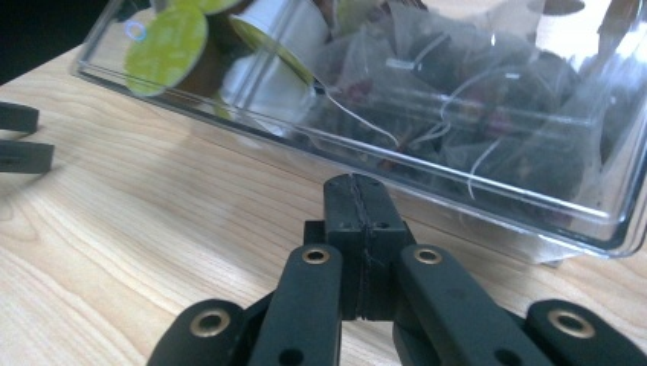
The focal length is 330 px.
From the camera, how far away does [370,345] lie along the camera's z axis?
5.68 inches

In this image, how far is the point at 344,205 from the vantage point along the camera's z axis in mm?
92

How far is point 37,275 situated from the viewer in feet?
0.650

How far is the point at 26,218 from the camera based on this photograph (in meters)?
0.234

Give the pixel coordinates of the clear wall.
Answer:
[397,138]

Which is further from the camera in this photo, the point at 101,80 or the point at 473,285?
the point at 101,80

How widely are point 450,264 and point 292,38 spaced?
131mm

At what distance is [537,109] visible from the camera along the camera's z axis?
120mm

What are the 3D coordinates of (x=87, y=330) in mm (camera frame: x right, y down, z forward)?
(-121, 76, 169)

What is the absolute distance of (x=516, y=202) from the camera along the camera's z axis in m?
0.087

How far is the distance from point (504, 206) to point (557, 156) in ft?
0.123

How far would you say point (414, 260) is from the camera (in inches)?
2.77

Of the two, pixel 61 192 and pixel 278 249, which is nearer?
pixel 278 249

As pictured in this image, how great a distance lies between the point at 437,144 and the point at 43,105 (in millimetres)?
414

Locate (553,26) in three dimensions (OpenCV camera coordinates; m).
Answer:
(0.104, -0.071, 0.149)

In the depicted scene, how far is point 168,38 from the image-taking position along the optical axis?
0.166 metres

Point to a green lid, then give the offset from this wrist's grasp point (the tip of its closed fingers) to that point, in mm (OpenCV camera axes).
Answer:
(167, 49), offset (-86, -72, 50)

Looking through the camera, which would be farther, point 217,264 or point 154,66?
point 217,264
